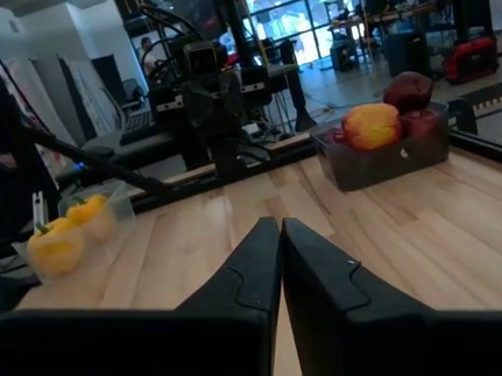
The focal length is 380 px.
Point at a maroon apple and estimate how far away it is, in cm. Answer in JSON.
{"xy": [409, 91], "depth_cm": 58.2}
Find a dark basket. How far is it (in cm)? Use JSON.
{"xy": [356, 170], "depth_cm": 56.4}
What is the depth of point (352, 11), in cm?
480.5
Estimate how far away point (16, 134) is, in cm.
70.1
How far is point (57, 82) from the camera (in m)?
4.973
